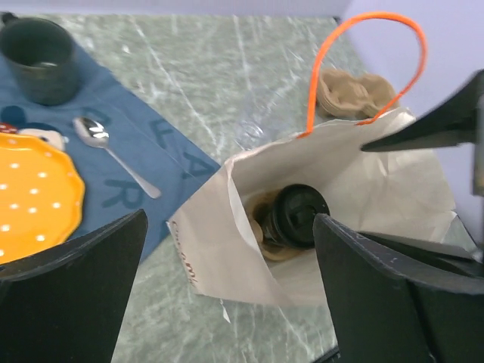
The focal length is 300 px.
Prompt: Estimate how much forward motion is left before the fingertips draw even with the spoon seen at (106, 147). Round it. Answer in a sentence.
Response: The spoon seen at (106, 147) is 0.25 metres ahead.

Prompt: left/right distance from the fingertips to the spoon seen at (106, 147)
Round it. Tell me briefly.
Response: 0.21 metres left or so.

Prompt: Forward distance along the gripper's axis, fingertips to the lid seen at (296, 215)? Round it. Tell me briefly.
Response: Roughly 0.13 metres.

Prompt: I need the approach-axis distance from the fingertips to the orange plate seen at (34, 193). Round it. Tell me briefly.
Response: 0.15 metres more.

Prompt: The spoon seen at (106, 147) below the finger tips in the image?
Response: No.

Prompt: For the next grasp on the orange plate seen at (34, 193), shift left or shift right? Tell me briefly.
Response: Confirmed: left.

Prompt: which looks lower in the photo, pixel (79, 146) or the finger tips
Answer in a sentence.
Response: In the photo, the finger tips appear lower than pixel (79, 146).

